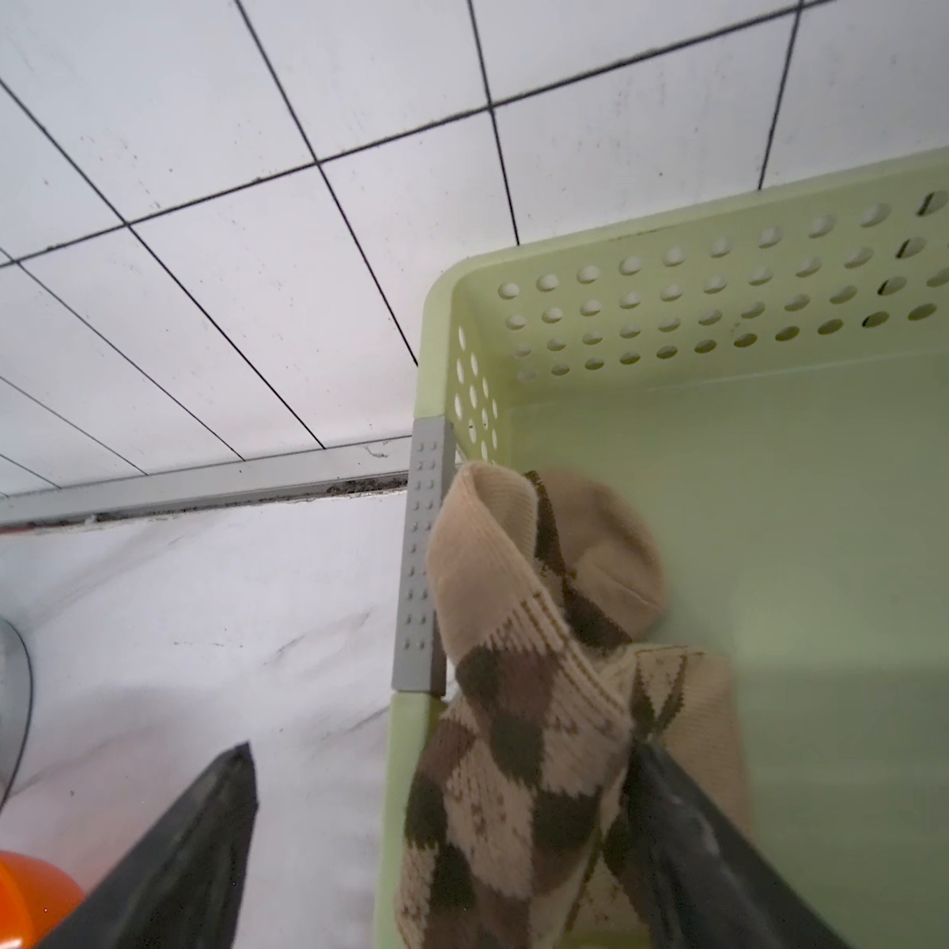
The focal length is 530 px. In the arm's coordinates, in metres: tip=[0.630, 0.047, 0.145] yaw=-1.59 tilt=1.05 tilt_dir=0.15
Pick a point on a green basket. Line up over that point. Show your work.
Green basket: pixel (849, 247)
Spot straight below the gripper: (529, 806)
Gap right in the image ≈ 0.130 m
Gap up in the image ≈ 0.150 m
Image right, in the arm's axes = (cos(yaw), sin(yaw)) = (cos(-1.59), sin(-1.59)) = (-0.019, -1.000)
Image up, in the arm's axes = (-sin(yaw), cos(yaw)) = (1.000, -0.019)
Move = gap right × image right + gap up × image up = 0.130 × (-0.019, -1.000) + 0.150 × (1.000, -0.019) = (0.148, -0.133) m
Goal = tip + move = (0.630, 0.047) + (0.148, -0.133) = (0.778, -0.086) m
Length of the move = √(0.148² + (-0.133)²) = 0.199 m
Lined up before the move (within 0.02 m)? 0.199 ≥ 0.02, so no
